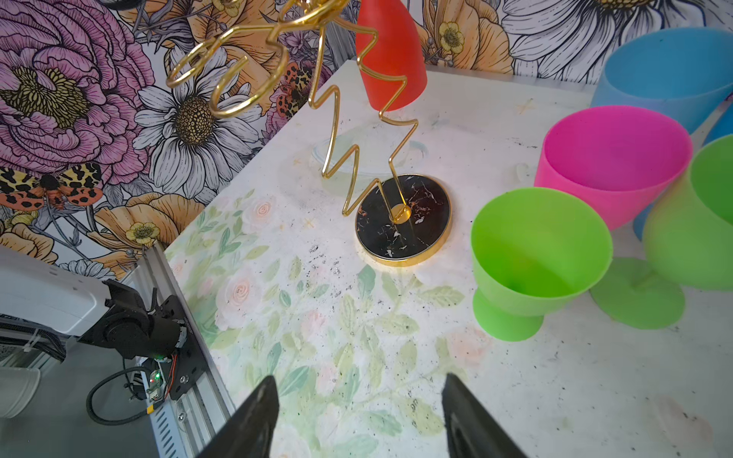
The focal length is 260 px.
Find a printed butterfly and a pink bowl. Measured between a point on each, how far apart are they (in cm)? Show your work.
Printed butterfly: pixel (296, 84), depth ≈ 73.8 cm
Pink bowl: pixel (614, 151), depth ≈ 22.4 cm
Difference in the image plane ≈ 53.5 cm
Depth difference = 73.8 - 22.4 = 51.4 cm
Total distance = √(difference in the image plane² + depth difference²) = √(53.5² + 51.4²) = 74.2 cm
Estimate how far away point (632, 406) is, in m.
0.240
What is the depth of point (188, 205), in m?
0.682
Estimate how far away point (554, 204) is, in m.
0.195
